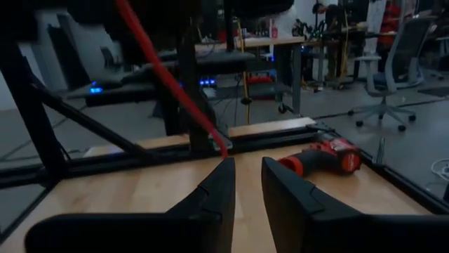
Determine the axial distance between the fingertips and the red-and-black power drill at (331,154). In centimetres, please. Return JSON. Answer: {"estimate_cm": 32.9}
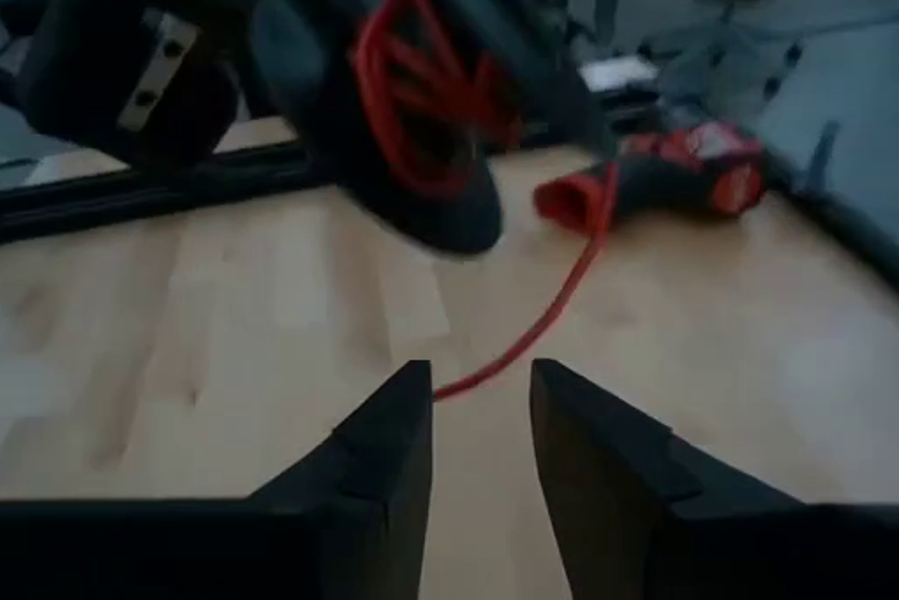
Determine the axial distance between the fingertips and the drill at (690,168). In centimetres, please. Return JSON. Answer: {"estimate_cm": 34.9}
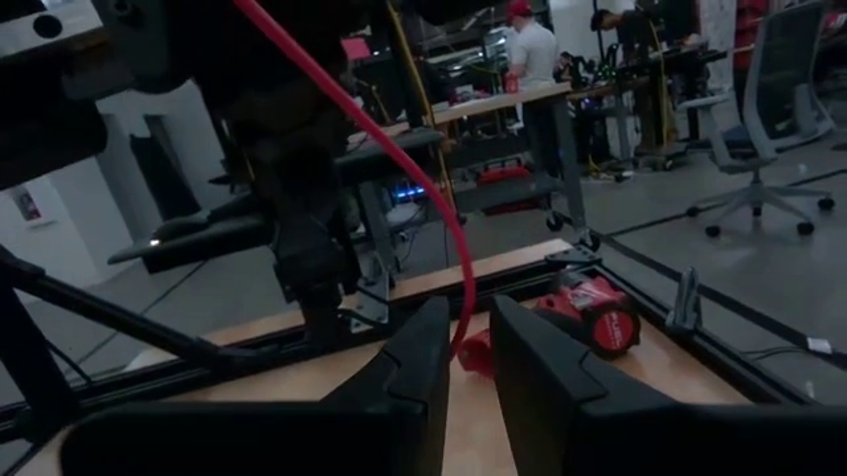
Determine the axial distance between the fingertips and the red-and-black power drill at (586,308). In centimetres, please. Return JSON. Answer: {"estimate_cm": 25.9}
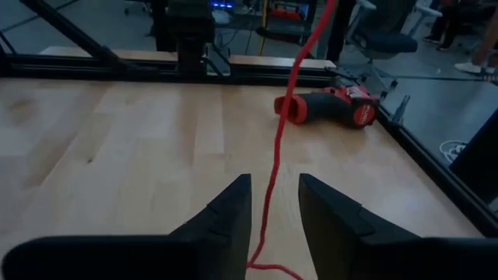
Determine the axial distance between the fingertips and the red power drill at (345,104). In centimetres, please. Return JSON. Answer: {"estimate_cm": 33.2}
